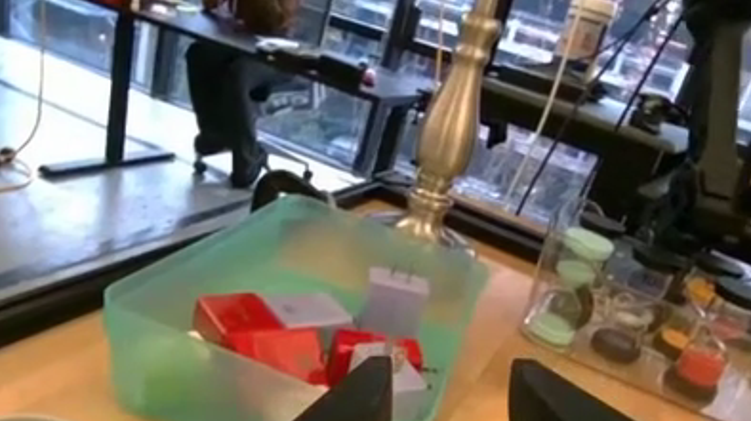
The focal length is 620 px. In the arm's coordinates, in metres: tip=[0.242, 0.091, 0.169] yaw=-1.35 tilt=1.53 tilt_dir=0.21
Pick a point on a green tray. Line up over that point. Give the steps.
Green tray: at (182, 364)
Spot straight below the gripper: below the picture
Offset right in the picture ≈ -0.084 m
Offset up in the picture ≈ 0.180 m
Picture right, in the arm's axes = (cos(yaw), sin(yaw)) = (cos(-1.35), sin(-1.35)) = (0.219, -0.976)
Picture up, in the arm's axes = (-sin(yaw), cos(yaw)) = (0.976, 0.219)
Move = offset right × picture right + offset up × picture up = -0.084 × (0.219, -0.976) + 0.180 × (0.976, 0.219) = (0.157, 0.121) m
Target = tip + move = (0.242, 0.091) + (0.157, 0.121) = (0.399, 0.212) m
Distance to move = √(0.157² + 0.121²) = 0.198 m
Lined up before moving (within 0.02 m)? 0.198 ≥ 0.02, so no
